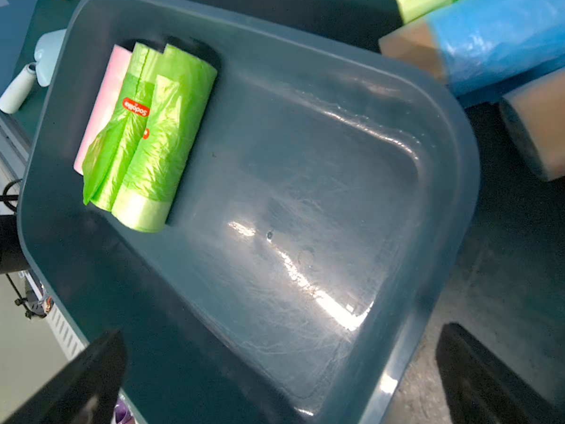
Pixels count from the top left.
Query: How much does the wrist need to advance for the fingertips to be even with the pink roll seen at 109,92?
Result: 249 mm
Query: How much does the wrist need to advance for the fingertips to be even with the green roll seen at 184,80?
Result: 202 mm
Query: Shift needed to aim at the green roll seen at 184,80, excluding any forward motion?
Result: Left by 74 mm, up by 35 mm
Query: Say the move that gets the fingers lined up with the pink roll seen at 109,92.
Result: Left by 162 mm, up by 15 mm
